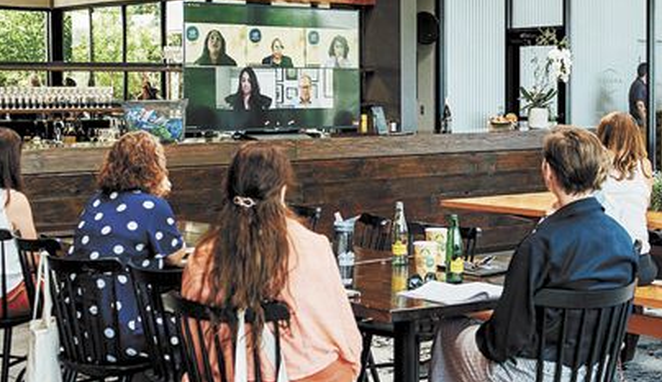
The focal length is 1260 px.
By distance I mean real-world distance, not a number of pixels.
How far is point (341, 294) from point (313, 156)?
5547 millimetres

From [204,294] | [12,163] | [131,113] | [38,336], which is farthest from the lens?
[131,113]

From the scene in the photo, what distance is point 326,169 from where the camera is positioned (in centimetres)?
948

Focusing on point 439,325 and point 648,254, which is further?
point 648,254

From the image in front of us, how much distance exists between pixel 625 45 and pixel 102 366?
1025cm

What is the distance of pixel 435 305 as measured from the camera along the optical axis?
419 cm

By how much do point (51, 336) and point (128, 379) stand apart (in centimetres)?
33

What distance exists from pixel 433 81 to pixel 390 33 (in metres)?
4.65

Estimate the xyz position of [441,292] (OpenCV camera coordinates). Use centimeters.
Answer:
(38, 35, 437)

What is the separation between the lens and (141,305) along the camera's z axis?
14.2ft

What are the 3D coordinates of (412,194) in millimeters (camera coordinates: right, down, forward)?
(652, 26, 10102)

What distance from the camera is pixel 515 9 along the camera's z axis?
1495 cm

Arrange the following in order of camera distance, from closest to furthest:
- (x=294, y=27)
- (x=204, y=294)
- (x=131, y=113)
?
(x=204, y=294) → (x=131, y=113) → (x=294, y=27)

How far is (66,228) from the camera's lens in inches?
322

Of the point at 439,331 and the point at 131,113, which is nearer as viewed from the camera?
the point at 439,331

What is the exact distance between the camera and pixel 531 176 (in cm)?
1114

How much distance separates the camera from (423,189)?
1020 cm

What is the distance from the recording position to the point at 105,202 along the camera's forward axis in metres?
4.96

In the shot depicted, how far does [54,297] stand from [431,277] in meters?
1.41

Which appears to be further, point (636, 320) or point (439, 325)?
point (636, 320)

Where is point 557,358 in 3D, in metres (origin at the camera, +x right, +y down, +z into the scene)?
(0.69, 0.51, 3.83)

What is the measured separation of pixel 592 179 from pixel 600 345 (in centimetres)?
54

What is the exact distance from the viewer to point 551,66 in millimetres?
11960
